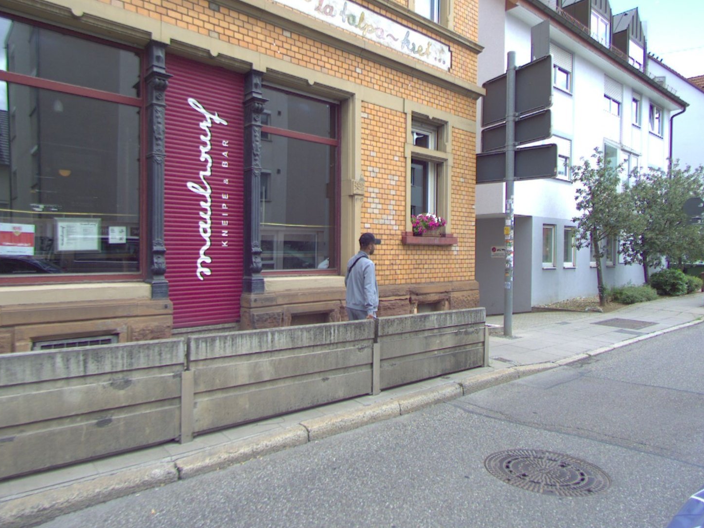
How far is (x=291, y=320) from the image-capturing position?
667 centimetres

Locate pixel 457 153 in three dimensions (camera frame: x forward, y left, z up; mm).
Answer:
(9058, -1913, 1970)

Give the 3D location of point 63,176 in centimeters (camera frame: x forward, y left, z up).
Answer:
(1304, 811, 236)

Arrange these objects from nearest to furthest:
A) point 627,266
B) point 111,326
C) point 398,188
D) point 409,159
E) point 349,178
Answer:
1. point 111,326
2. point 349,178
3. point 398,188
4. point 409,159
5. point 627,266

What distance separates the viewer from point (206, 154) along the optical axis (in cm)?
586

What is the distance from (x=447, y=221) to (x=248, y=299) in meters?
4.30

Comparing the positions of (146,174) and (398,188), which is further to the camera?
(398,188)

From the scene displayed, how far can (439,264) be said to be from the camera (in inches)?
346

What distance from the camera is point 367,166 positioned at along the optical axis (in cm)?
748

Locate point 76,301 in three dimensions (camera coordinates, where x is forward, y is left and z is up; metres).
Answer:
(4.66, 2.75, -0.36)

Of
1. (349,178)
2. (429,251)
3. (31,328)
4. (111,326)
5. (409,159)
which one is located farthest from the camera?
(409,159)

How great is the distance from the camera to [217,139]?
5950mm

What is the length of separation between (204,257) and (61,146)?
6.98m

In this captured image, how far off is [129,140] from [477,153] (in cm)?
681

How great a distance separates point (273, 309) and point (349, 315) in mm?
1022

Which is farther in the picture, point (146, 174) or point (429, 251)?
point (429, 251)

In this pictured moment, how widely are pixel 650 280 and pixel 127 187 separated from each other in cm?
1908

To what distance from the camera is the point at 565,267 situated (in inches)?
660

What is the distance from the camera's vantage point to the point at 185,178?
18.6 feet

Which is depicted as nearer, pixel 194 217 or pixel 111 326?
pixel 111 326

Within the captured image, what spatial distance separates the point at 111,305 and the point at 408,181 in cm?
662

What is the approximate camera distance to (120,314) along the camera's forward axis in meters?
4.94

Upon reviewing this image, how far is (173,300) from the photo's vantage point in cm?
560
